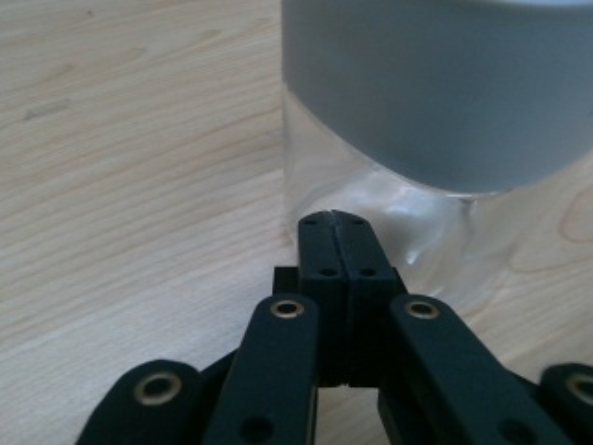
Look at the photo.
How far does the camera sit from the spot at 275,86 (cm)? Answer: Approx. 22.1 cm.
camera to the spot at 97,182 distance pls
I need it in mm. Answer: Approx. 173 mm.
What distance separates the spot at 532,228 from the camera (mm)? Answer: Approx. 159 mm.
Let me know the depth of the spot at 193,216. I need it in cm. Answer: Approx. 16.2 cm.
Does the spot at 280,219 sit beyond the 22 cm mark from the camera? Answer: No.
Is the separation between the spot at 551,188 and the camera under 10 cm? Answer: No.
